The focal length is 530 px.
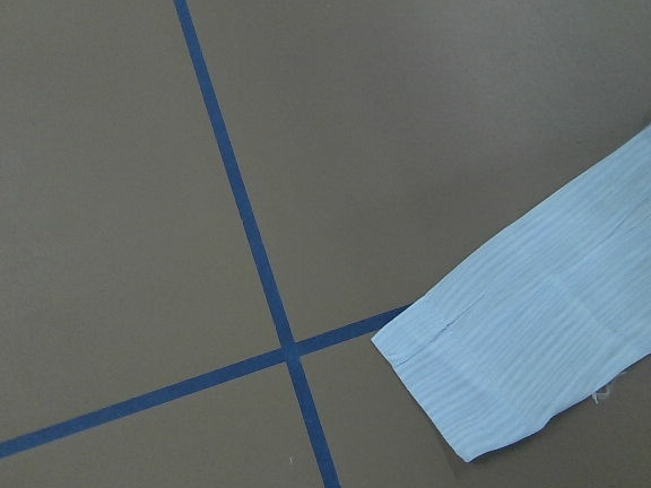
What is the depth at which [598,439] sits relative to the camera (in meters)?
0.344

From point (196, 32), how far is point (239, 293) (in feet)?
0.730

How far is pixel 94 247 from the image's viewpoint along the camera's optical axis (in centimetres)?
38.3

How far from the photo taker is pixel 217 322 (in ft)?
1.204

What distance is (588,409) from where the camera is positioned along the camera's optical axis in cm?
34.9

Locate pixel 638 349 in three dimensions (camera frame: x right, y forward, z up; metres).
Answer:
(0.211, 0.358, -0.072)

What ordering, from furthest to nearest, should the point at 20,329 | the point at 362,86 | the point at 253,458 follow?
the point at 362,86 > the point at 20,329 > the point at 253,458

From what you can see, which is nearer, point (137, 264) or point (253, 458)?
point (253, 458)

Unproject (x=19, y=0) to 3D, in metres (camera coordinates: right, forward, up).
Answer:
(-0.260, 0.443, 0.208)

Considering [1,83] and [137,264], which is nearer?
[137,264]

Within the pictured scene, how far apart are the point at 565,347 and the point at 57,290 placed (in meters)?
0.357

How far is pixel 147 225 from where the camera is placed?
0.387 m

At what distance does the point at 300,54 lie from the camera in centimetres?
42.6

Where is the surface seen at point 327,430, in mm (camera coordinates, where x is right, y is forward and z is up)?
(1, 347, -124)

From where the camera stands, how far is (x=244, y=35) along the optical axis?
0.432m

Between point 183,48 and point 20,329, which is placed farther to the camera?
point 183,48

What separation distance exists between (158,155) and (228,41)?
11.3 cm

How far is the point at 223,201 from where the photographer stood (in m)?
0.392

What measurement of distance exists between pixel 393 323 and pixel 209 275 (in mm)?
135

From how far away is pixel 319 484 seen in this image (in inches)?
13.29

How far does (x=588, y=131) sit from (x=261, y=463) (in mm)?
340

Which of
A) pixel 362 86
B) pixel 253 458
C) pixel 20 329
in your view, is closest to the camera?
pixel 253 458

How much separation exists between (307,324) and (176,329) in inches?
3.62
